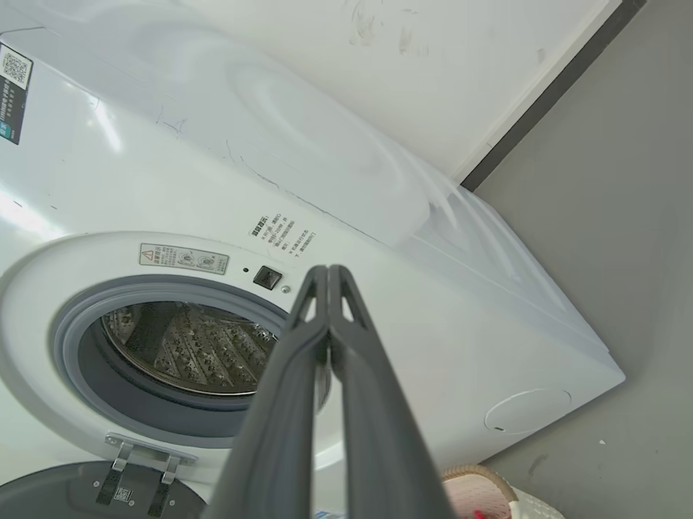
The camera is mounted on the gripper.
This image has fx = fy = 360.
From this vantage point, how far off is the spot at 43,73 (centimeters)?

21.6cm

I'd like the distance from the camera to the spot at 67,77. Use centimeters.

21.9cm

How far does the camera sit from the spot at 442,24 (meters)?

0.742m

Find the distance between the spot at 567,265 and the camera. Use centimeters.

64.0cm

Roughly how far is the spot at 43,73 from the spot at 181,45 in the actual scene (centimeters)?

21.8cm

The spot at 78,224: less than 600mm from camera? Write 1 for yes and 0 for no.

1

